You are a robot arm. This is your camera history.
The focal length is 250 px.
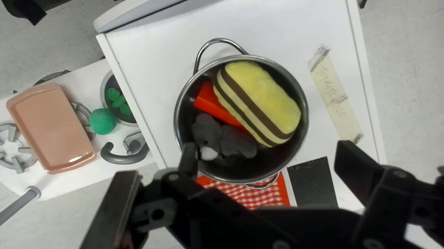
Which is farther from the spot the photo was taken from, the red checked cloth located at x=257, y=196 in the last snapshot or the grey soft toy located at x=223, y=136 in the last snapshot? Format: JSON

{"result": "red checked cloth"}

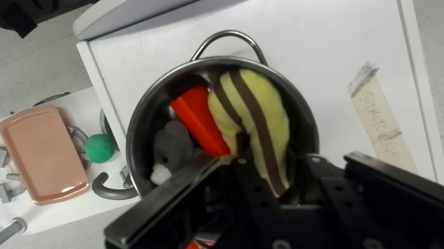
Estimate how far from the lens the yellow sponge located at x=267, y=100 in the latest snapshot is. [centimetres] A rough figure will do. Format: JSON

{"result_cm": 15}

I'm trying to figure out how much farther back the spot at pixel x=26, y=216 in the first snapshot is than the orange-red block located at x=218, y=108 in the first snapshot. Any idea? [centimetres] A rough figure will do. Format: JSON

{"result_cm": 102}

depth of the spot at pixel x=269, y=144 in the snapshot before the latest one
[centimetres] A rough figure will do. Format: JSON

{"result_cm": 23}

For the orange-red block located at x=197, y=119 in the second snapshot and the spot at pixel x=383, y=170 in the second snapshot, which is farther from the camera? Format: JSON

{"result": "orange-red block located at x=197, y=119 in the second snapshot"}

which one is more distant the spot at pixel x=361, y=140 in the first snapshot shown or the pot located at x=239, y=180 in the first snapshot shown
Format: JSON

{"result": "spot at pixel x=361, y=140 in the first snapshot shown"}

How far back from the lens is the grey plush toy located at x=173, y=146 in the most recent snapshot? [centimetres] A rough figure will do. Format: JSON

{"result_cm": 17}

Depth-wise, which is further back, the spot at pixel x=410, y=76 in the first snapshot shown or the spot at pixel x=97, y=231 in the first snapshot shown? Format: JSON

{"result": "spot at pixel x=410, y=76 in the first snapshot shown"}

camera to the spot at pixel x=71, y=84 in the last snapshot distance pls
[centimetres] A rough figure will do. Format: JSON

{"result_cm": 102}

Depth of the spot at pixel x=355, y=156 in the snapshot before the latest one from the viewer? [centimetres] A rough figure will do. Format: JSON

{"result_cm": 14}

